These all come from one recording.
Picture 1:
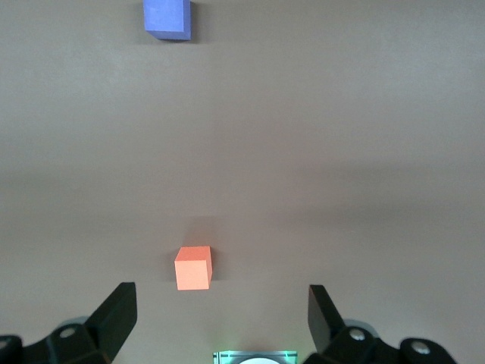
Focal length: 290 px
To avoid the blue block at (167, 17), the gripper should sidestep right.
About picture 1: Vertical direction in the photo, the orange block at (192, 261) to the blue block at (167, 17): up.
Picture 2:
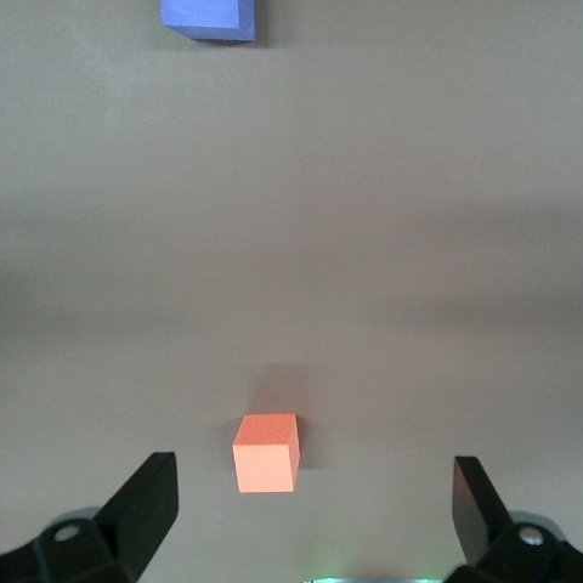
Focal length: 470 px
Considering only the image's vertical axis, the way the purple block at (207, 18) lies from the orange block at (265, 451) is up.
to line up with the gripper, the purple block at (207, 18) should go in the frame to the right.
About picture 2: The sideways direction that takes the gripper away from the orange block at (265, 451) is right.
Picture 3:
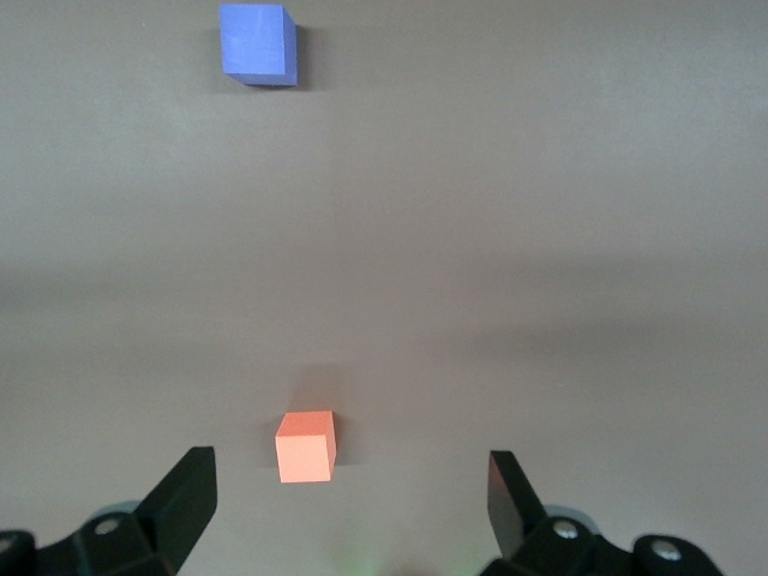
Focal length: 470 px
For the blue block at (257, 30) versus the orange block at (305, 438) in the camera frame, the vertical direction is up.
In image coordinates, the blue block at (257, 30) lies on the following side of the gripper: left.
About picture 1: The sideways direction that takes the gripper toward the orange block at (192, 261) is left.
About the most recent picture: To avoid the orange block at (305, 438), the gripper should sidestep right.
